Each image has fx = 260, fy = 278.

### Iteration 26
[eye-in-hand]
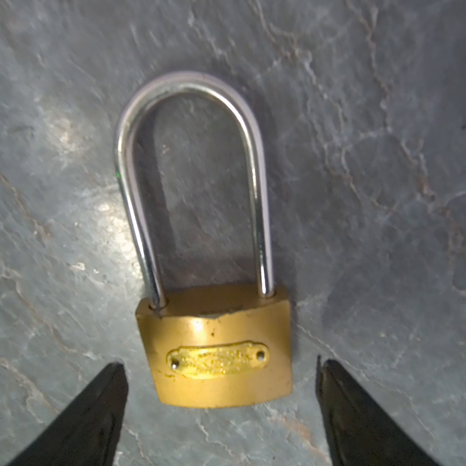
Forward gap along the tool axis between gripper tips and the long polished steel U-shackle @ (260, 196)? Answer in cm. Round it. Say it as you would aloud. Two centimetres.

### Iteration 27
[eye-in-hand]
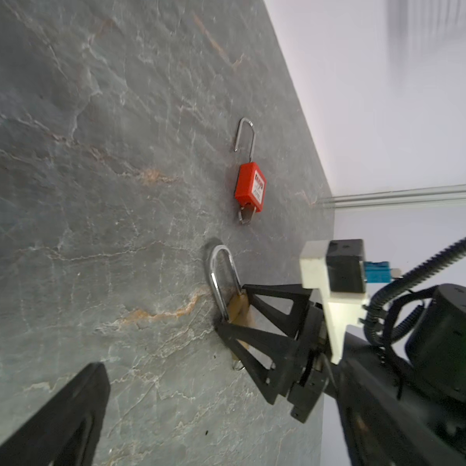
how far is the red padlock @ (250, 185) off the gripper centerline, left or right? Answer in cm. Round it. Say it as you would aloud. Right by four centimetres.
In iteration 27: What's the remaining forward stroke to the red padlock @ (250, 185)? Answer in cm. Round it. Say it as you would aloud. Twenty-three centimetres.
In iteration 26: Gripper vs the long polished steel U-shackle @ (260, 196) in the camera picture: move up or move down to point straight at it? Up.
